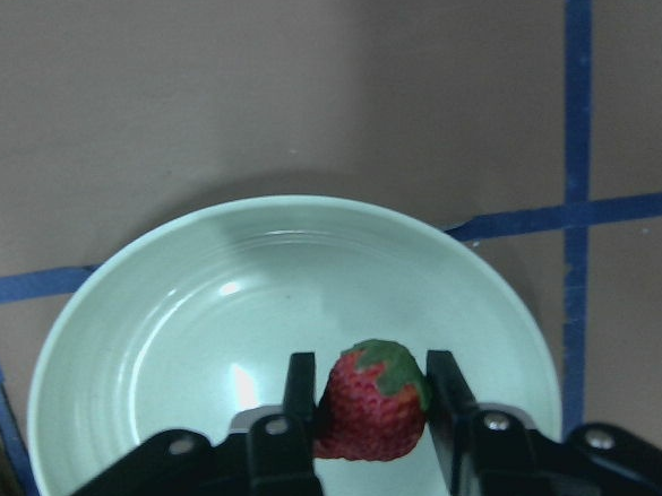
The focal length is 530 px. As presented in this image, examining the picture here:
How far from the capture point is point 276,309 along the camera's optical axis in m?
0.202

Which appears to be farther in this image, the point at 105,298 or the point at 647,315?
the point at 647,315

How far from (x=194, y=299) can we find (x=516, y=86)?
0.141 m

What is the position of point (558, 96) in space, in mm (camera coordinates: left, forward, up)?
(-82, 191, 55)

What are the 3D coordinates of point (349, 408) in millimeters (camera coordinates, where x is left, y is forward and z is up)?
(-5, 137, -42)

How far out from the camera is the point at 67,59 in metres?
0.177

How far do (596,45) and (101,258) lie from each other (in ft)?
0.639

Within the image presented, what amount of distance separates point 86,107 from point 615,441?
0.595 ft

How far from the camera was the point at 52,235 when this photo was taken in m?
0.193

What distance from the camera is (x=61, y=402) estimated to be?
0.634ft

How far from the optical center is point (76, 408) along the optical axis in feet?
0.647

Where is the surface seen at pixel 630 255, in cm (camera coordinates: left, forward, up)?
(-12.0, 21.0, -0.3)

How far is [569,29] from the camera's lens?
184mm

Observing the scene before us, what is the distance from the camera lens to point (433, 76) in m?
0.186

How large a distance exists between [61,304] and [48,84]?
80mm

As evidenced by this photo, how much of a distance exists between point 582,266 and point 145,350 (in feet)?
0.571

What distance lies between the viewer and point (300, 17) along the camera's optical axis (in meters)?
0.178

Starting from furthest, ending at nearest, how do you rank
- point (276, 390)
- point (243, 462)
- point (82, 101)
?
point (276, 390), point (82, 101), point (243, 462)

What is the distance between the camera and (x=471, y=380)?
0.213m

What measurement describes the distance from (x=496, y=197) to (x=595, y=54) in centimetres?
6.0

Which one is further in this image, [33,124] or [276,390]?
[276,390]

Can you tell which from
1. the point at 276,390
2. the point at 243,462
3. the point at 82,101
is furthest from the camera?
the point at 276,390
